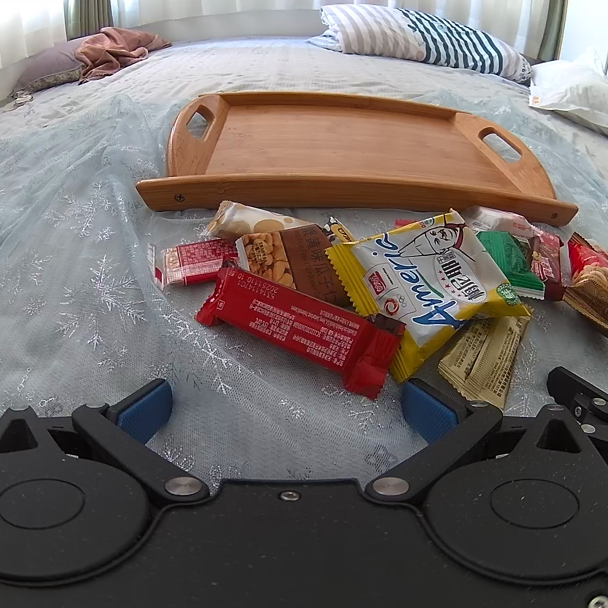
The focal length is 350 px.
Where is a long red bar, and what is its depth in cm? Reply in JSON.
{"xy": [301, 327], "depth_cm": 15.3}
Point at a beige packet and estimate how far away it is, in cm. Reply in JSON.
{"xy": [488, 355], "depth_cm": 15.1}
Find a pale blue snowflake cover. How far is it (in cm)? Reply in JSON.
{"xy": [55, 284], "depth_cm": 18.6}
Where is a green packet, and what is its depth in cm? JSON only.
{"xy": [512, 263], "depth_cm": 17.7}
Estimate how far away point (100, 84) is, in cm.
62.7
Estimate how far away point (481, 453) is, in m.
0.08
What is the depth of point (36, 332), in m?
0.16
